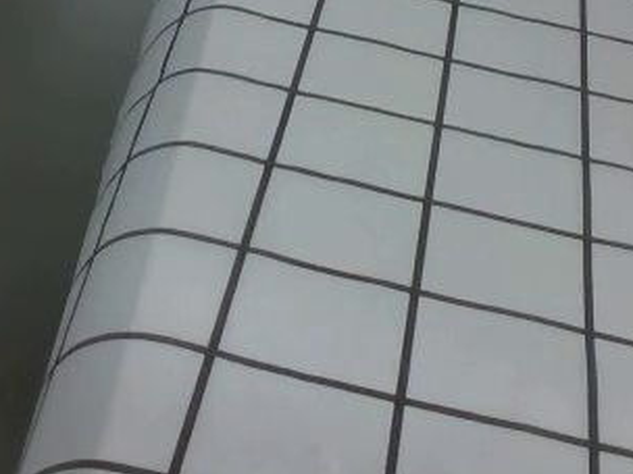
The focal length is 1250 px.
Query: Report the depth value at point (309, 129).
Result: ~39.2 centimetres
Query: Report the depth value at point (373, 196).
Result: ~37.3 centimetres
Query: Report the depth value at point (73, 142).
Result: ~68.8 centimetres
